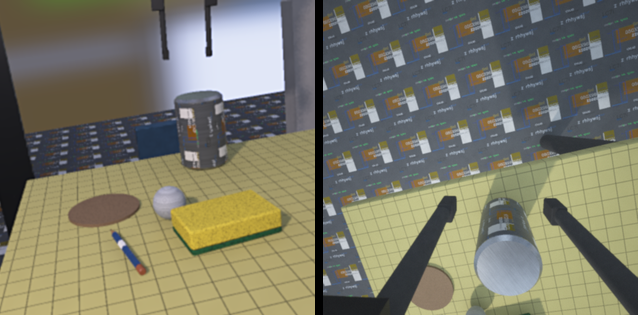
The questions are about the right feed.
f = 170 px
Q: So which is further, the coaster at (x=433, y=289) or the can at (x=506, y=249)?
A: coaster
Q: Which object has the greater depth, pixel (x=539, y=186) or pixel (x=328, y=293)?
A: pixel (x=328, y=293)
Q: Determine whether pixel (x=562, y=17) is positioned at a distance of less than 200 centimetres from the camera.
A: yes
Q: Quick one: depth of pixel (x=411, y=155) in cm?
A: 116.0
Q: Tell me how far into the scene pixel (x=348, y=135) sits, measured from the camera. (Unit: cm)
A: 117.6
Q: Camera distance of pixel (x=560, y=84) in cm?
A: 101.1
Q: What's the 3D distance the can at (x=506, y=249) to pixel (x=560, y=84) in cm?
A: 108.0
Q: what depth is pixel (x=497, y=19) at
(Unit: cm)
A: 98.5
